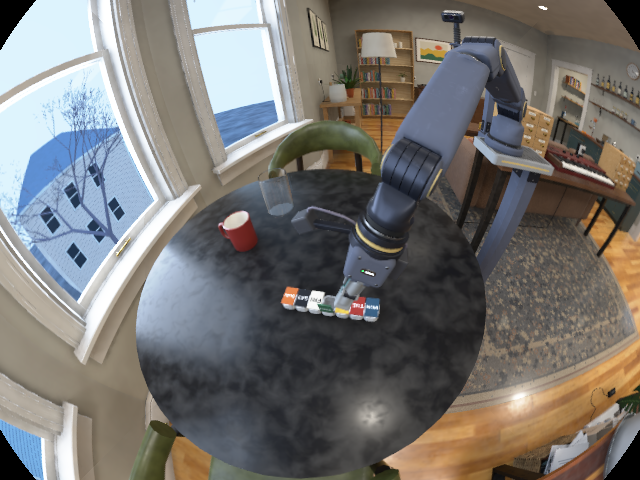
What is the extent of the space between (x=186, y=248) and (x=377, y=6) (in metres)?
5.170

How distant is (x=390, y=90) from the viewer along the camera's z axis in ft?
11.994

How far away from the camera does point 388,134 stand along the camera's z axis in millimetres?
3337

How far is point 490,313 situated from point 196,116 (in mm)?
2172

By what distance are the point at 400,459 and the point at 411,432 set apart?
78.7 centimetres

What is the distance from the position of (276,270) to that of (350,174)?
530 millimetres

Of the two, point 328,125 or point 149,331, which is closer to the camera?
point 149,331

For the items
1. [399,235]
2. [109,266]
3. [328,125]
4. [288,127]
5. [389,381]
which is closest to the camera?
[399,235]

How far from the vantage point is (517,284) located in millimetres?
1137

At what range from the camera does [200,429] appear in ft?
0.940

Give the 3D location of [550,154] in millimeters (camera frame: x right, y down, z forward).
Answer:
(1504, -558, 823)

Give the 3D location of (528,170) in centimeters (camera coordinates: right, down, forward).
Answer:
(60.9, -20.3, 43.0)

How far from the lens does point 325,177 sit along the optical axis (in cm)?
89.5

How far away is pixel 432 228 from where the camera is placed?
61.1cm

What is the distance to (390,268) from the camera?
24.1 cm

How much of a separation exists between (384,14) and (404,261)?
5153 millimetres

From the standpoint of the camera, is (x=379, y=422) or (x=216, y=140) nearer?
(x=379, y=422)

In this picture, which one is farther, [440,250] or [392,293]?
[440,250]

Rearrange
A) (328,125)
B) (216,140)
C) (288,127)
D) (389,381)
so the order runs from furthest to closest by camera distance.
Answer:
(288,127) > (216,140) > (328,125) > (389,381)

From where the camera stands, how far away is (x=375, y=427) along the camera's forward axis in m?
0.283

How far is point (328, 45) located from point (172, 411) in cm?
412.5

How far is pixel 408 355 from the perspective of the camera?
372 mm

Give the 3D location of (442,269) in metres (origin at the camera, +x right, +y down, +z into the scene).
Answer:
(0.308, 0.074, 0.504)
